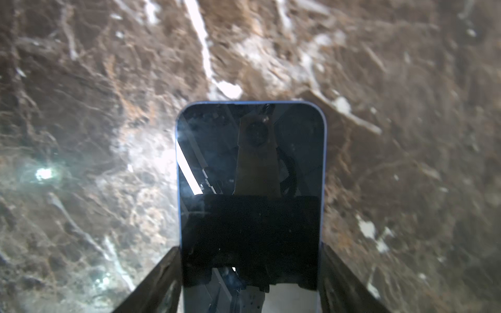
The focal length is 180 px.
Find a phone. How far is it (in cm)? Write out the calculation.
Position in the image: (251, 148)
Edge pixels: (179, 207), (322, 207)
Span in pixels = 322 - 179 = 143 px
Real span ~ 7.6 cm
Distance from the camera = focal length * real span / span in pixels = 180 * 7.6 / 143 = 9.6 cm
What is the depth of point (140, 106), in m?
0.092
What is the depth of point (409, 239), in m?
0.095
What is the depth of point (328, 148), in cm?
9.2
